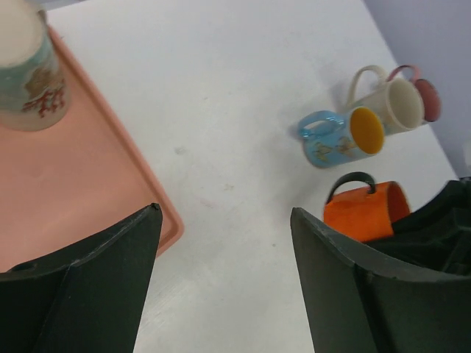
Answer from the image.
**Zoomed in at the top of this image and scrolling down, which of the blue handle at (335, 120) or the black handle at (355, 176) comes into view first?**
The blue handle.

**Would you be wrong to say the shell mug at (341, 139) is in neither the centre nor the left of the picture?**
No.

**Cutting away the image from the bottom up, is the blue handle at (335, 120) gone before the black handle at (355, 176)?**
No.

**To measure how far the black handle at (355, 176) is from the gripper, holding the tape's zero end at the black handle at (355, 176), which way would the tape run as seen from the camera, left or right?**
Left.

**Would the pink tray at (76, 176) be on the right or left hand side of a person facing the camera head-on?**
Right.

